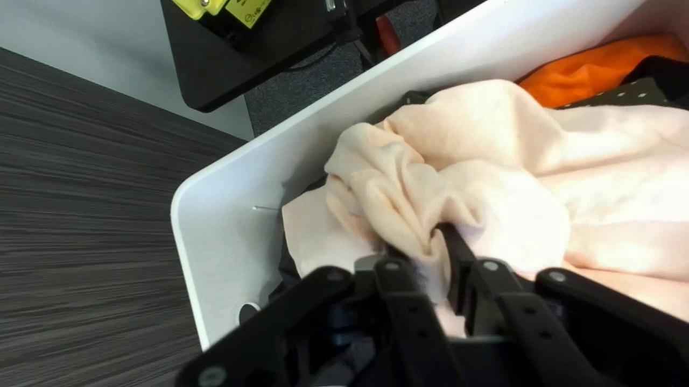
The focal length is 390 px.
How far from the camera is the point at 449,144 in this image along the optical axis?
21.2 cm

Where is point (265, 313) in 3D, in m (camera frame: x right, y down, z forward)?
(-0.021, 0.031, 0.103)

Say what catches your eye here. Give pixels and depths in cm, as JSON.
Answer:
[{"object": "dark dotted fabric", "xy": [635, 96], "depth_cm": 23.8}, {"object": "orange fabric", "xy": [603, 70], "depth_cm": 27.7}, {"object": "white container", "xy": [232, 221], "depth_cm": 33.2}]

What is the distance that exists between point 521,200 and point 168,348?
52.8cm

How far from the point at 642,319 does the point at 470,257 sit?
0.167 ft

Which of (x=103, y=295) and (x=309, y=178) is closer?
(x=309, y=178)

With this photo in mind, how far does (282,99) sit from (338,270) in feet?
4.14

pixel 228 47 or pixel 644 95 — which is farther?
pixel 228 47

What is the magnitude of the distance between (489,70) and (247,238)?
0.766ft

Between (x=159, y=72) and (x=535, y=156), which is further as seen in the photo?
(x=159, y=72)

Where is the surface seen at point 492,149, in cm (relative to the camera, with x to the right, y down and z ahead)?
(7.8, -2.5, 21.2)

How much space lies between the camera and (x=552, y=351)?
8.1 cm

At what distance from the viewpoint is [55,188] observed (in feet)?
1.51

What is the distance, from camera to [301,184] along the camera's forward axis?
34.9cm

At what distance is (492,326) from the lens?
0.346 ft

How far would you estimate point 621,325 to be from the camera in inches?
3.96

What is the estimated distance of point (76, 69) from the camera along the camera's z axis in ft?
2.40

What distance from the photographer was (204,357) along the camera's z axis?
0.09 meters
